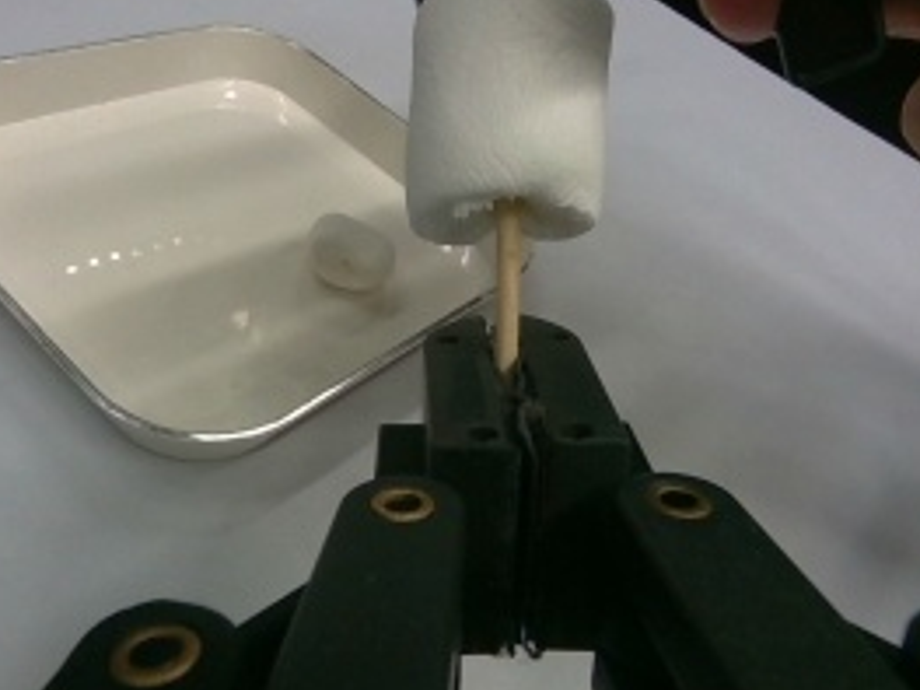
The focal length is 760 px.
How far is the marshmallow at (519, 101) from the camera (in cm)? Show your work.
Real size ≈ 2.8 cm
Edge pixels: (409, 95), (601, 107)
Size in the image = sqrt((601 - 409)^2 + (107 - 95)^2) = 192 px
Distance = focal length * real size / size in the image = 760 * 2.8 / 192 = 11.1 cm
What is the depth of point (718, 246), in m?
0.314
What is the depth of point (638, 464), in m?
0.086
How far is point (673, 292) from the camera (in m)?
0.282
